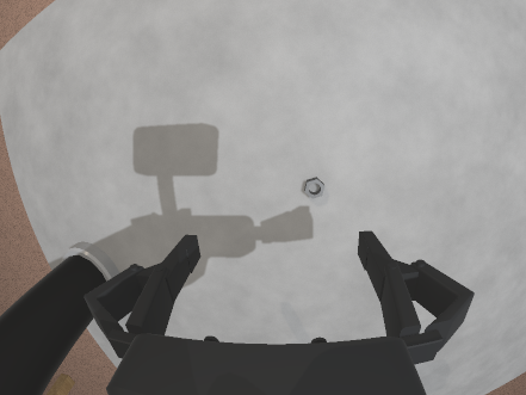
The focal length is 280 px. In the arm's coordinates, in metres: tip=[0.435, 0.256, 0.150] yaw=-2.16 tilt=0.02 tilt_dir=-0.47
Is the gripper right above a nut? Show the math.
Nut: at (317, 192)
Where the gripper would land: (281, 198)
Gap right in the picture ≈ 0.032 m
Gap up in the picture ≈ 0.006 m
Picture right, in the arm's axes = (cos(yaw), sin(yaw)) = (cos(-2.16), sin(-2.16)) = (-0.556, -0.831)
Picture up, in the arm's axes = (-sin(yaw), cos(yaw)) = (0.831, -0.556)
Move = gap right * picture right + gap up * picture up = 0.032 * (-0.556, -0.831) + 0.006 * (0.831, -0.556) = (-0.013, -0.030) m
New position = tip + move = (0.435, 0.256) + (-0.013, -0.030) = (0.422, 0.226) m
Length of the move = sqrt((-0.013)^2 + (-0.030)^2) = 0.033 m
Lined up (within 0.02 m)? 0.033 >= 0.02, so no
